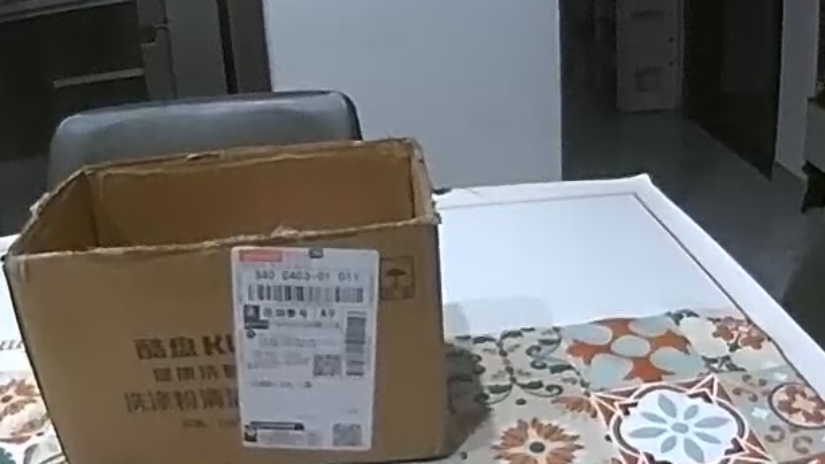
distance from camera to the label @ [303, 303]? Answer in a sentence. The label @ [303, 303] appears at a camera distance of 41.8 cm.
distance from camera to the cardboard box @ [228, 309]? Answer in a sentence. The cardboard box @ [228, 309] appears at a camera distance of 42.0 cm.
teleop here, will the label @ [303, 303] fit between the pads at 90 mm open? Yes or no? Yes
